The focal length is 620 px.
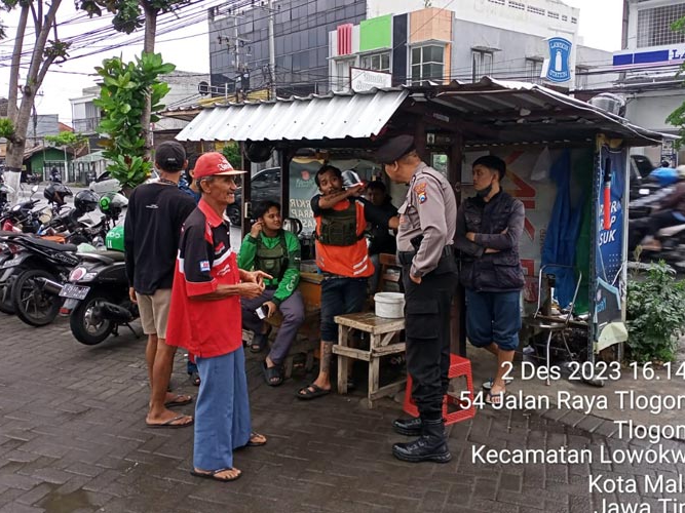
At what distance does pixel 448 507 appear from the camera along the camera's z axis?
317 centimetres

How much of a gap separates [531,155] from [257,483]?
3.86 meters

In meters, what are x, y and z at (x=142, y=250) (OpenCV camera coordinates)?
(-1.37, -0.04, 4.23)

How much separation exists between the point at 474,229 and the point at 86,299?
3.61m

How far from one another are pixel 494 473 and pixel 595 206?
2.39 m

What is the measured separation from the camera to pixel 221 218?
139 inches

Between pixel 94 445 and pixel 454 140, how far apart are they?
10.9ft

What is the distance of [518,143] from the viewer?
5.73 meters

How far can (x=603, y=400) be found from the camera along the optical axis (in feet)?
15.2

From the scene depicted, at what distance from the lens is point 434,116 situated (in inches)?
173

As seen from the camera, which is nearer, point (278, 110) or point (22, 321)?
point (278, 110)

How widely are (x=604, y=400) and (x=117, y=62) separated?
5.55 m

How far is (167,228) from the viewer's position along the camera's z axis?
164 inches

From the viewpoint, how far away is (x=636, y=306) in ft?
18.0

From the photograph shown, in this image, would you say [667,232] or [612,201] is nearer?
[612,201]

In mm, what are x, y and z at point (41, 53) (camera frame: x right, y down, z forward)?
(-6477, -4366, 13298)

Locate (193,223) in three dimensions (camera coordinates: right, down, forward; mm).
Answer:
(-796, -179, 3316)

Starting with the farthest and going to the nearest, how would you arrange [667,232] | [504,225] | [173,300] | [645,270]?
1. [667,232]
2. [645,270]
3. [504,225]
4. [173,300]

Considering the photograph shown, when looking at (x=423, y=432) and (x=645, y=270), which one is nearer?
(x=423, y=432)

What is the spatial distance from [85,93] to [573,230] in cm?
5455

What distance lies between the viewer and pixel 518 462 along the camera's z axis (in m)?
3.69

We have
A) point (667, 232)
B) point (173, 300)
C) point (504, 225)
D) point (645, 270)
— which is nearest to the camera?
point (173, 300)

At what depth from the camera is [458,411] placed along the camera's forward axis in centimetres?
431
